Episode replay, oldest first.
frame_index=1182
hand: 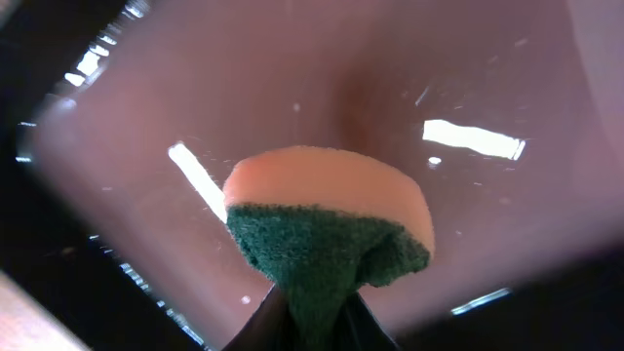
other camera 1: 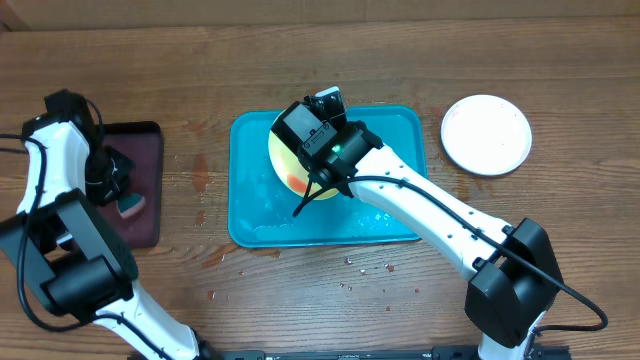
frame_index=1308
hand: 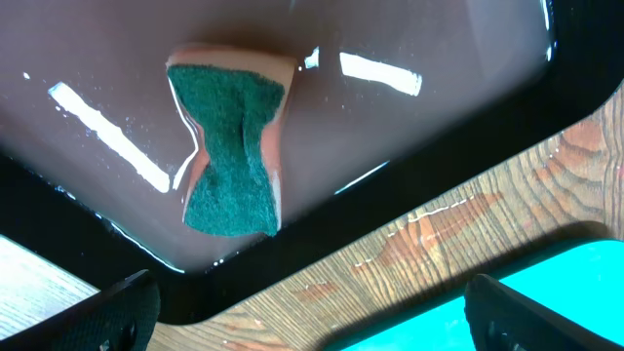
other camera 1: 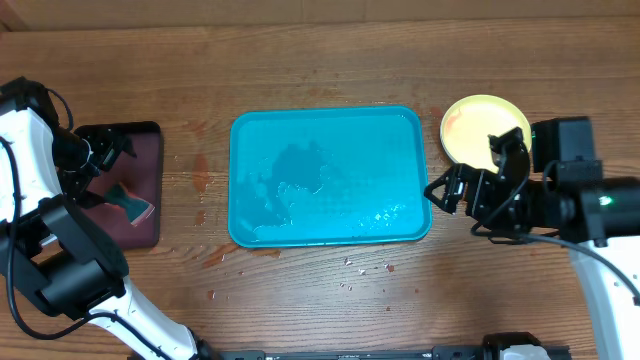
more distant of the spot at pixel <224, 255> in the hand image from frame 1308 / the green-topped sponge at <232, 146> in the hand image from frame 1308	spot at pixel <224, 255> in the hand image from frame 1308
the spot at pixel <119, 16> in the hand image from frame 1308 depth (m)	0.131
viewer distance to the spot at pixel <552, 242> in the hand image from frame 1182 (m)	0.123
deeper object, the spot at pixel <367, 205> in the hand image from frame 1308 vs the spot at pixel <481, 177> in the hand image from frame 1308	spot at pixel <481, 177> in the hand image from frame 1308
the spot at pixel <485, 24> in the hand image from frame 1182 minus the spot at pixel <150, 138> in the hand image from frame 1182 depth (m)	-0.031
